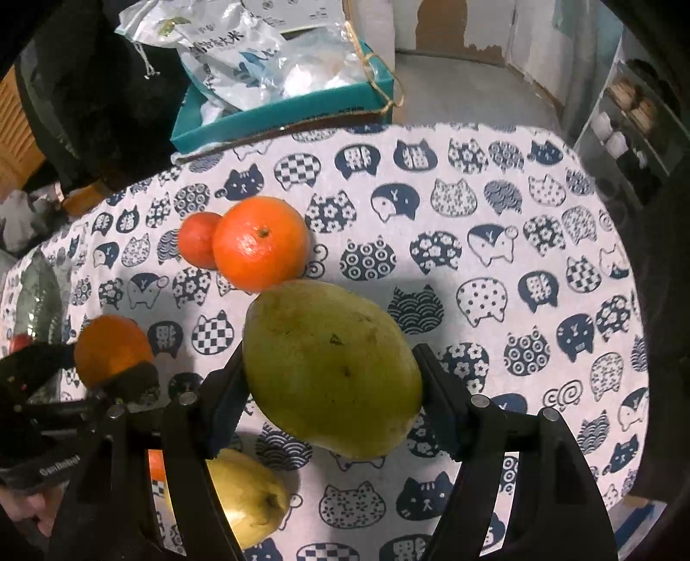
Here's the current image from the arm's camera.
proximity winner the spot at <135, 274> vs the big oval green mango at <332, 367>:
The big oval green mango at <332, 367>
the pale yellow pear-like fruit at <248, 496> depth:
0.098 m
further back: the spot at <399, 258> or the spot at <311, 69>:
The spot at <311, 69>
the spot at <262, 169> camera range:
0.221 m
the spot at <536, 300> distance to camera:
0.161 m
